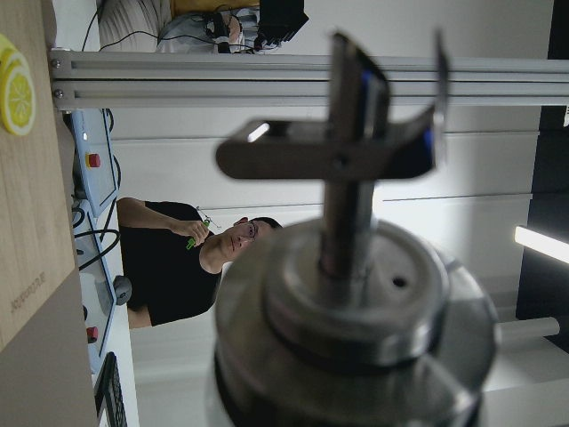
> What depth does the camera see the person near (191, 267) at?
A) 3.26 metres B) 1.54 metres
B
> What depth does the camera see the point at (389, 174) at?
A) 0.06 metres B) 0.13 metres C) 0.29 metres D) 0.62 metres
B
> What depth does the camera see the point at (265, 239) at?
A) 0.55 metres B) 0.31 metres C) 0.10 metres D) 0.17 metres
D
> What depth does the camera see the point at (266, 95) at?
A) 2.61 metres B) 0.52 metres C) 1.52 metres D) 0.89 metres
B
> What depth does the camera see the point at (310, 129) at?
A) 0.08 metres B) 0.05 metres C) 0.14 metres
C
